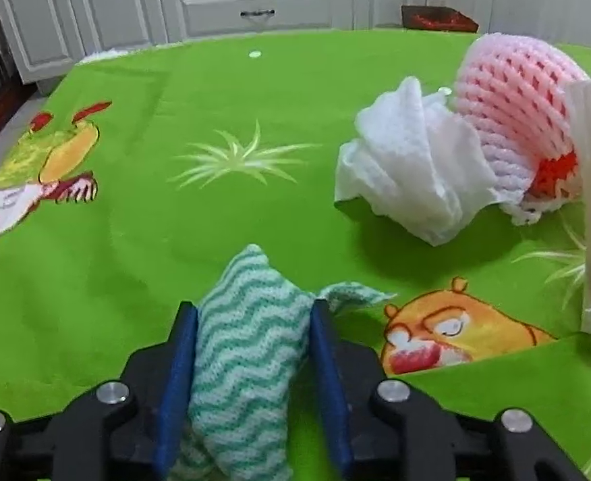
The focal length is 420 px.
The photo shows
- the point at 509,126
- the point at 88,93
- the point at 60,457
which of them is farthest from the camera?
the point at 88,93

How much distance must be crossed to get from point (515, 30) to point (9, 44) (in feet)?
6.922

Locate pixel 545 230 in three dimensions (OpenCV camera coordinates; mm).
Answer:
(122, -3, 176)

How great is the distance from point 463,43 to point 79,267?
1.136 feet

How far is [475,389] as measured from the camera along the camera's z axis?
131mm

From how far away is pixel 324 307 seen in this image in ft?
0.386

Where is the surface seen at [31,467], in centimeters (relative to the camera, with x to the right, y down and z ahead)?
(-5.0, 4.6, 6.0)

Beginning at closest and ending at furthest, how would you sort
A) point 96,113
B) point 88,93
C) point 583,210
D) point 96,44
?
point 583,210 < point 96,113 < point 88,93 < point 96,44

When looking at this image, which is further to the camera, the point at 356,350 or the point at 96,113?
the point at 96,113

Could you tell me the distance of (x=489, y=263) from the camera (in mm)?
167

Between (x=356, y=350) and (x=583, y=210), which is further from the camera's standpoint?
(x=583, y=210)

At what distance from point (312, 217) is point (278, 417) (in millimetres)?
105

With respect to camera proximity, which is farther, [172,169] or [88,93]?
[88,93]

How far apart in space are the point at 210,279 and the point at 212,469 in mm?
83

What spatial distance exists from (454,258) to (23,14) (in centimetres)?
189.7

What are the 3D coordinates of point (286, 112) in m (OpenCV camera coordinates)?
(-0.005, -0.079, 0.250)

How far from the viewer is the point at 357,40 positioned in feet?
1.066

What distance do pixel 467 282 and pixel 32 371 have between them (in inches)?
7.06

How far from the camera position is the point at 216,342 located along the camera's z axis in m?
0.106

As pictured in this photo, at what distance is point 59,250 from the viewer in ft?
0.586

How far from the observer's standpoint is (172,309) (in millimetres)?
157

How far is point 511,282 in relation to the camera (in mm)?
159

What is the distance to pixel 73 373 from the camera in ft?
0.449
